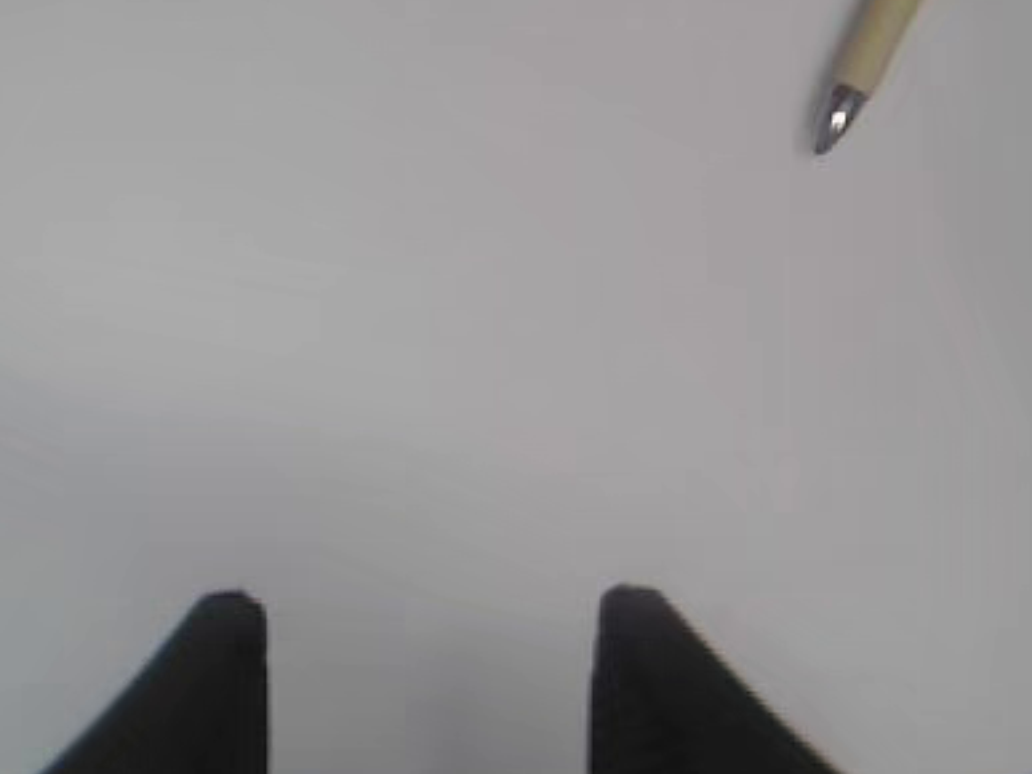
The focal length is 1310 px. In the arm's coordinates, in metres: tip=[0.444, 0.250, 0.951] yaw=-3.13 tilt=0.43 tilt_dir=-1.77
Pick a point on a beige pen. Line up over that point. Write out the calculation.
Beige pen: pixel (860, 76)
Spot straight below the gripper: (343, 519)
Error right in the picture ≈ 0.121 m
Error up in the picture ≈ 0.106 m
Picture right, in the arm's axes = (cos(yaw), sin(yaw)) = (cos(-3.13), sin(-3.13)) = (-1.000, -0.012)
Picture up, in the arm's axes = (-sin(yaw), cos(yaw)) = (0.012, -1.000)
Move = error right × picture right + error up × picture up = 0.121 × (-1.000, -0.012) + 0.106 × (0.012, -1.000) = (-0.120, -0.107) m
New position = tip + move = (0.444, 0.250) + (-0.120, -0.107) = (0.324, 0.143) m
Distance to move = √((-0.120)² + (-0.107)²) = 0.161 m
Lined up already (within 0.02 m)? 0.161 ≥ 0.02, so no
